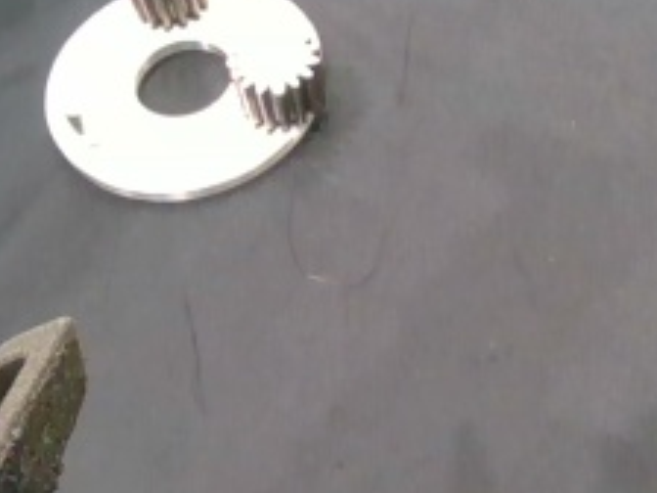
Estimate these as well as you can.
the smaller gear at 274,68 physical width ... 3.7 cm.
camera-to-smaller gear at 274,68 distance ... 42.8 cm.
